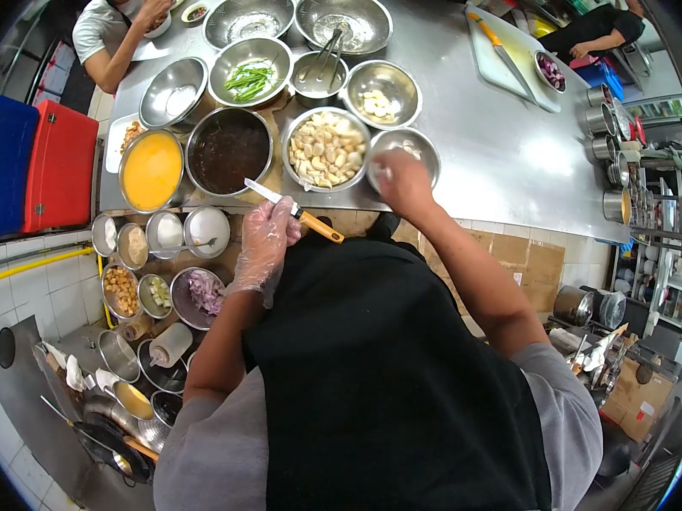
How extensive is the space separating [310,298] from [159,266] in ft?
1.80

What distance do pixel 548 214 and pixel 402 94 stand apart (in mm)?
634

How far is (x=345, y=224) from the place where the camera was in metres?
1.46

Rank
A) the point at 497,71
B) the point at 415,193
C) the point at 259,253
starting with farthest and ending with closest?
1. the point at 497,71
2. the point at 415,193
3. the point at 259,253

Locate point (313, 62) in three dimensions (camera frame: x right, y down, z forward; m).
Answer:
(-0.061, -0.424, 0.459)

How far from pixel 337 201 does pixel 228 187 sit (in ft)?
0.79

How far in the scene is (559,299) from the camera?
1.83 m

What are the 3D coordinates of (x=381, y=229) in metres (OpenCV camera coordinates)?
(0.224, -0.142, 1.438)

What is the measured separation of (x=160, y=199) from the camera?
434 mm

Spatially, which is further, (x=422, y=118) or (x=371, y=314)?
(x=422, y=118)

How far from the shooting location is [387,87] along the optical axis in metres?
0.51

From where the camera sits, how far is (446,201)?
24.51 inches

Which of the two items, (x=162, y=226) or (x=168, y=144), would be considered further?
(x=162, y=226)

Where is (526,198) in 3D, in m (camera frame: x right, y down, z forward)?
(0.582, -0.178, 0.657)

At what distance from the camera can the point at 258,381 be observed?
0.22 m

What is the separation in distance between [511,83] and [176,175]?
944 mm

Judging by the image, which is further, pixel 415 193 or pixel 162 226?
pixel 162 226

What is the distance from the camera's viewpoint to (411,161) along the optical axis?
1.322ft

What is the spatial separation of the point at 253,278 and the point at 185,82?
46.3 cm

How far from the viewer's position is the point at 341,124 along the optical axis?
0.50m

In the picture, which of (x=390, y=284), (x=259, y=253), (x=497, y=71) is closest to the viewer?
(x=390, y=284)

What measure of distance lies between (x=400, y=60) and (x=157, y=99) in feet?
1.98

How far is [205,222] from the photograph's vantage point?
0.56m
